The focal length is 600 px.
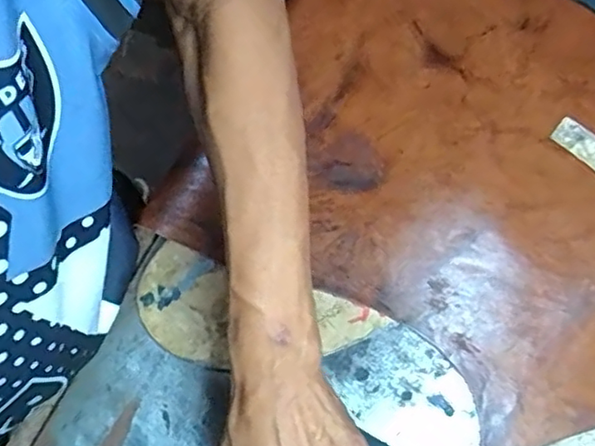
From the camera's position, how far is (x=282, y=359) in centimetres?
35.0

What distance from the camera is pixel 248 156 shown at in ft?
1.112

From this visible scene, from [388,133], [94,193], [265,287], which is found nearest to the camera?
[94,193]

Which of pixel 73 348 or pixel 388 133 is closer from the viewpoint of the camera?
pixel 73 348

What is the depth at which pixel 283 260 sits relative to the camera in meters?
0.351

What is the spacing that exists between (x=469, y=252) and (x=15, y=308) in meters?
0.327

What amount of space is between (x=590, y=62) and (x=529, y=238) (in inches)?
6.91

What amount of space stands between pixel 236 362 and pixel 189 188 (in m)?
0.173

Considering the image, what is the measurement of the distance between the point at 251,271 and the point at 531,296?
0.236 m

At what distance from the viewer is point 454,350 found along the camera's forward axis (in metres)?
0.444

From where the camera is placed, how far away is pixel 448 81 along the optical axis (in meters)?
0.518

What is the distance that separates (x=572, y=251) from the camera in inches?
18.61

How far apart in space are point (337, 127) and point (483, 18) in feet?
0.547

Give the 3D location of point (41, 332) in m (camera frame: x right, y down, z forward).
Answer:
(-0.144, 0.062, 0.330)

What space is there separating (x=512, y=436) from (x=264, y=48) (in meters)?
0.314

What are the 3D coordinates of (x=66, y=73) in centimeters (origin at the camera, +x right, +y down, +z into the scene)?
(-10.3, -6.6, 26.4)

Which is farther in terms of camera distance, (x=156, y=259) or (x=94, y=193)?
(x=156, y=259)

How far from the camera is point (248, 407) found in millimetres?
352

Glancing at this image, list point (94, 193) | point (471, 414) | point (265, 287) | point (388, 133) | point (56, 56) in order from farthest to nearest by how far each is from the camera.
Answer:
point (388, 133) → point (471, 414) → point (265, 287) → point (94, 193) → point (56, 56)

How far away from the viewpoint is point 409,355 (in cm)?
44.5

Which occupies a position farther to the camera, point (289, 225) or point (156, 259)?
point (156, 259)

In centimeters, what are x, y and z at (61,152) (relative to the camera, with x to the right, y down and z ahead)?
(-11.2, -3.3, 28.2)

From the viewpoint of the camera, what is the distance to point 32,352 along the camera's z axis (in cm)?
33.3
